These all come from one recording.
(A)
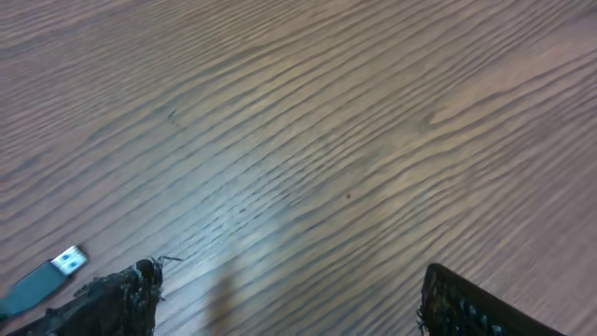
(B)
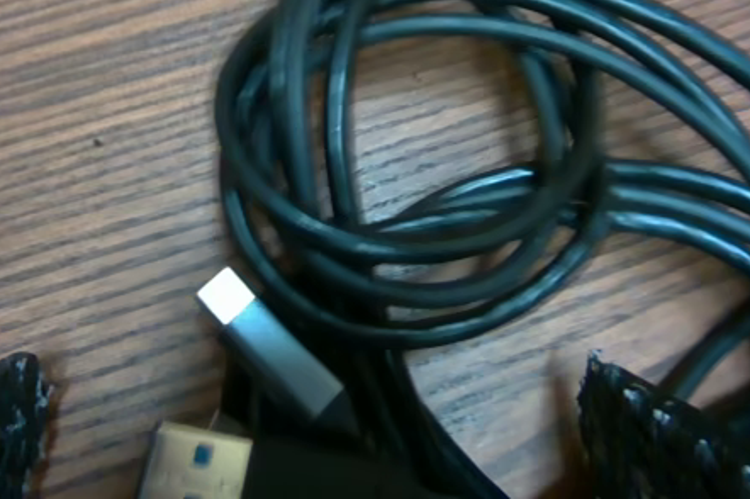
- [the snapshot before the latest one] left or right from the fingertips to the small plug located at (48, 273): left
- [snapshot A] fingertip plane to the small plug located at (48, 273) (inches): 2.3
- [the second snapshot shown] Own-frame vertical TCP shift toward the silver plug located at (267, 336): up
